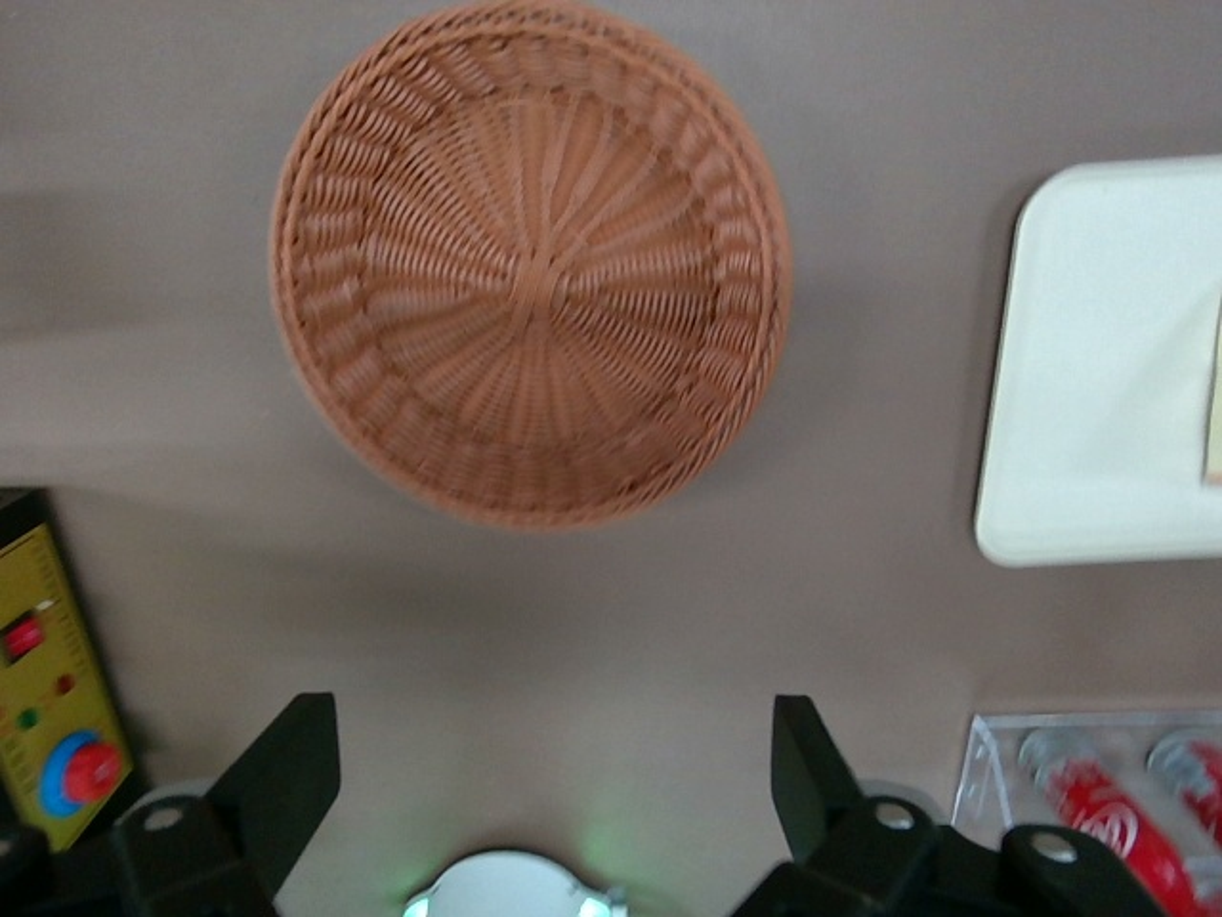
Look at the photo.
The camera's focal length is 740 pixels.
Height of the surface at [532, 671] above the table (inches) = 0.0
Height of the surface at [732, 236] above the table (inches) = 1.4
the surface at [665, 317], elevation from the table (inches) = 0.7
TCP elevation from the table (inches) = 13.6
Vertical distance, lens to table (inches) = 18.7
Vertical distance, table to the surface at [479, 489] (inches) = 1.7
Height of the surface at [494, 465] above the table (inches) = 1.0
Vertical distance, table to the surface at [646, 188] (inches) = 0.7
